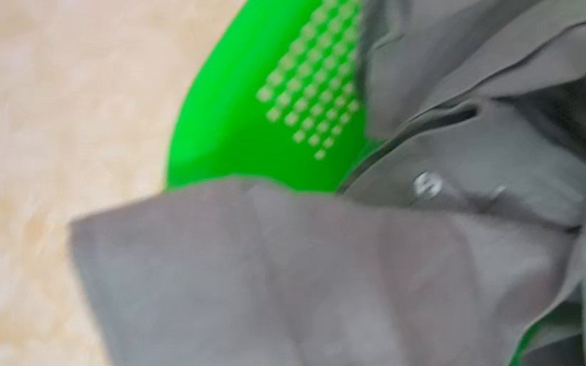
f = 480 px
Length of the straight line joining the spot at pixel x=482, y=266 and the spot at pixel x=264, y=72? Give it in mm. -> 116 millimetres
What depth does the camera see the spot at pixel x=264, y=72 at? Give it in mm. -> 192 millimetres
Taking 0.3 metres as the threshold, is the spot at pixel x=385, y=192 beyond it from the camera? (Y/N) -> N
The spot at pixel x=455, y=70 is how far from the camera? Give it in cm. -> 19.8 centimetres
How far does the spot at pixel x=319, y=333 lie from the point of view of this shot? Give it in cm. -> 15.6 centimetres
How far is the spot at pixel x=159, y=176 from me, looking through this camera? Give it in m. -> 0.295 metres
